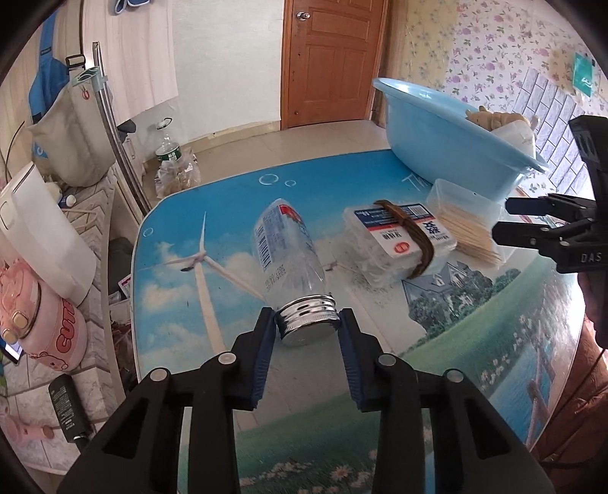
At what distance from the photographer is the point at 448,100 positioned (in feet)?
0.902

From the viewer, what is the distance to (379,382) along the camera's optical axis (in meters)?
0.067

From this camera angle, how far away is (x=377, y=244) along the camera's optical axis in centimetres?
12.8

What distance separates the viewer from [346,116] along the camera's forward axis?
1707 millimetres

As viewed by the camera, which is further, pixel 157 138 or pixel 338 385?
pixel 157 138

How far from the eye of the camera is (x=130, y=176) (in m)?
0.395

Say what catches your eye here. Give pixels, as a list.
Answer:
- clear bottle [287, 249]

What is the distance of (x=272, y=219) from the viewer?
13.2 centimetres

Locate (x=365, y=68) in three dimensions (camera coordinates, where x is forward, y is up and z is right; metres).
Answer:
(1.394, 1.499, 0.484)

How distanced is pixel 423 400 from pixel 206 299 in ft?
0.431

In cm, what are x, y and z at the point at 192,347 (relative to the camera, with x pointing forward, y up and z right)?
(11.7, -5.4, -6.6)

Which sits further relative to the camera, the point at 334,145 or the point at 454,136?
the point at 334,145

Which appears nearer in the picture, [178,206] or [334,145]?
[178,206]

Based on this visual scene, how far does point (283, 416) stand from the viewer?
9.8cm

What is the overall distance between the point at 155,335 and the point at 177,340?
0.057ft

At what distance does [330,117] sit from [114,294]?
183.4 centimetres

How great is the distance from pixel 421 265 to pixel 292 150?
1.378 metres

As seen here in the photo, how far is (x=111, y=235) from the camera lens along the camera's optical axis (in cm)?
63.7
